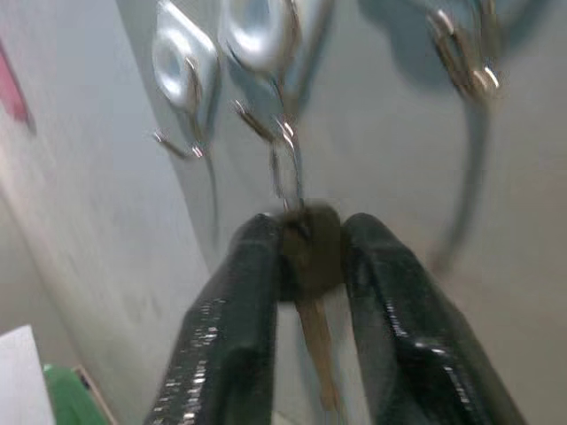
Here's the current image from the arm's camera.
Tell me the depth offset from point x=431, y=246 to point x=153, y=217.
A: 26.7 centimetres
B: 9.2 centimetres
C: 15.6 centimetres
Answer:
C
If I drew a straight line from point x=454, y=245 to point x=431, y=246, how long would it be (centimeters)?
Answer:
0.6 centimetres.
How far does the camera sit from point x=188, y=130?
A: 10.4 centimetres
B: 6.7 centimetres
C: 16.1 centimetres
Answer:
C
Check whether the distance from the camera to point x=334, y=76 exceeds 20 centimetres.
A: No
B: Yes
Answer:
A
Is the camera more than 20 centimetres away from point x=221, y=15?
A: Yes
B: No
Answer:
B
i need the depth for point x=286, y=31
A: 16.8 centimetres
B: 9.6 centimetres
Answer:
B
